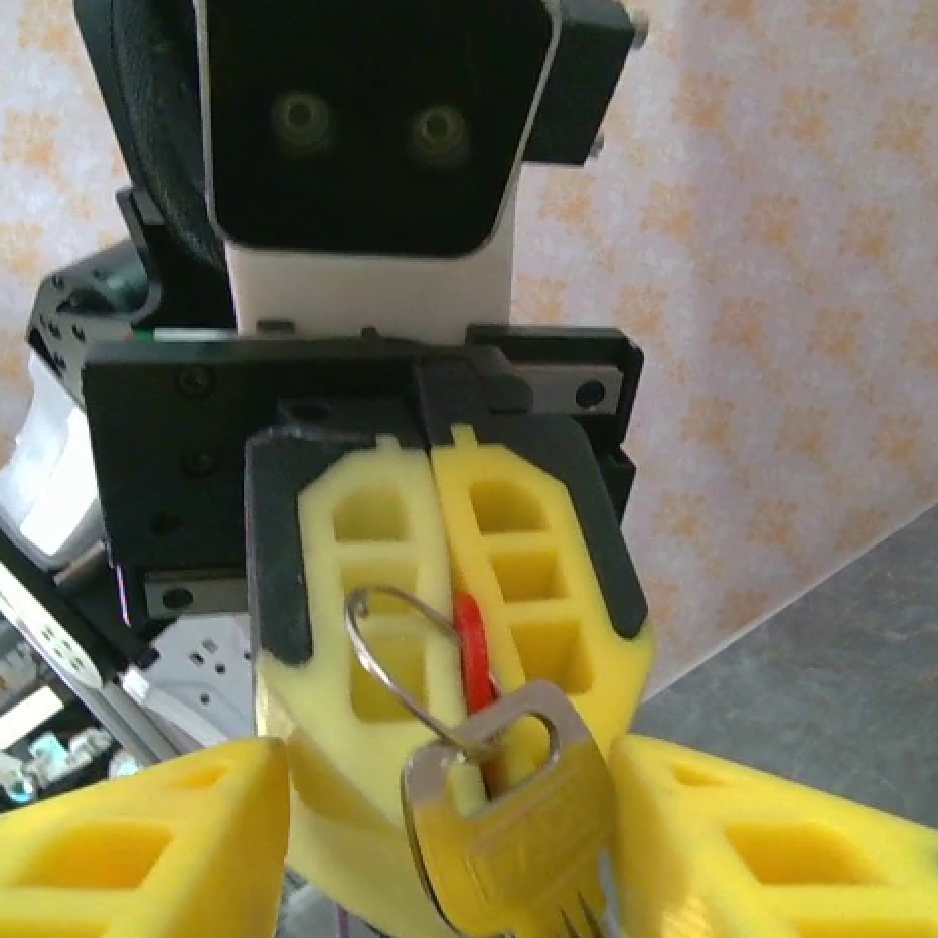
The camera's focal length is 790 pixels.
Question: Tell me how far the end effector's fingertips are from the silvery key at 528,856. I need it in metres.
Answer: roughly 0.015 metres

